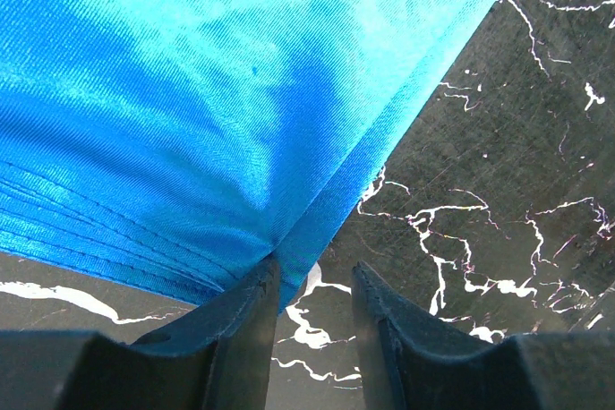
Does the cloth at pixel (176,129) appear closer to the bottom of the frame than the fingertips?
No.

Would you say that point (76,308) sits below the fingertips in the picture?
Yes.

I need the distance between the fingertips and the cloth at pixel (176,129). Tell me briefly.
Close to 7.0 centimeters.

